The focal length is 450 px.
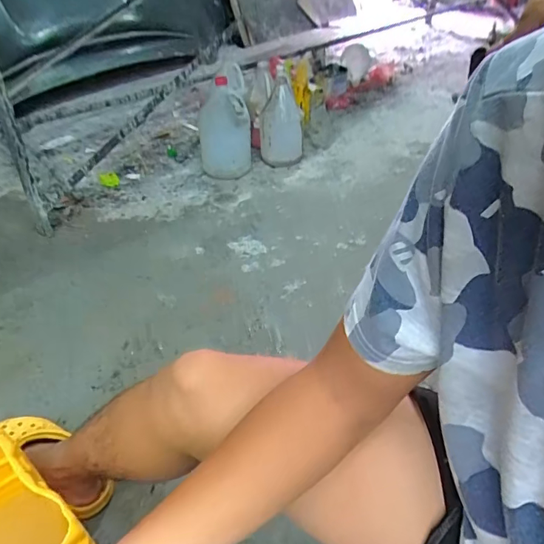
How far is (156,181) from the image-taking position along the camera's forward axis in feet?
4.88

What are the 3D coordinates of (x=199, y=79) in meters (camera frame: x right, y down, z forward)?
(-0.282, -0.749, 1.745)

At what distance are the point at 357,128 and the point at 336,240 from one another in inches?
30.74

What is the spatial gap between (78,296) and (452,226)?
986 mm

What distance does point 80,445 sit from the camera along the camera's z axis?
60.0 cm

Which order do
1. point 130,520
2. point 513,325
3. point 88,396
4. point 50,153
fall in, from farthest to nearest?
point 50,153 → point 88,396 → point 130,520 → point 513,325

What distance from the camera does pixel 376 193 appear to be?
4.750 feet

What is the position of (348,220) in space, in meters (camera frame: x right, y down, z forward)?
(0.222, -0.151, 1.309)

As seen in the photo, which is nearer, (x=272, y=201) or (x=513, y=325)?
(x=513, y=325)

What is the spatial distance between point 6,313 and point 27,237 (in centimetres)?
34.1

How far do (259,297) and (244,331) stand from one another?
108 millimetres

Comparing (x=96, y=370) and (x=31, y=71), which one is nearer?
(x=96, y=370)

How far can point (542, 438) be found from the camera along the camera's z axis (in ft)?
0.77

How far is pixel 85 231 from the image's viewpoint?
1.26 meters

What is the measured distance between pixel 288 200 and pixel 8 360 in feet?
2.84

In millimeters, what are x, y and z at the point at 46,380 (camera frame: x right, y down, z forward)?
(-432, 209, 859)

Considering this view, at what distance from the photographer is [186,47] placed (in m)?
2.12

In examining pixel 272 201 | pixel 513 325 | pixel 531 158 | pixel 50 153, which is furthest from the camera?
pixel 50 153

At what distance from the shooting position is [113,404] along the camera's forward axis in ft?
1.79

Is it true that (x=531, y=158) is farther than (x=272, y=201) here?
No

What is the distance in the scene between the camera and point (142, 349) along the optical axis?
0.96 m

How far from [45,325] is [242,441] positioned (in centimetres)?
77.5

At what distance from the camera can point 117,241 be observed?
4.028ft
